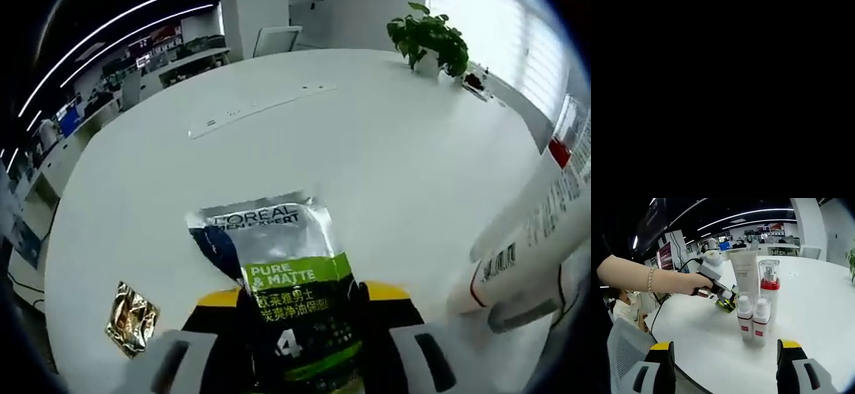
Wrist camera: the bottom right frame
Checking: how far is the tall white tube @ (744, 275) from my camera right now?
(A) 11.8 cm
(B) 19.6 cm
(C) 7.1 cm
(B) 19.6 cm
Checking: how far is point (747, 373) from my camera right now?
(A) 22.0 cm
(B) 6.1 cm
(C) 9.4 cm
(D) 14.4 cm
(D) 14.4 cm
Checking: how far is the green-edged sachet @ (727, 304) from my camera right now?
(A) 67.7 cm
(B) 32.5 cm
(C) 15.6 cm
(D) 141.2 cm
(B) 32.5 cm
Checking: how far is point (679, 229) from my camera right now?
(A) 388.9 cm
(B) 240.7 cm
(A) 388.9 cm
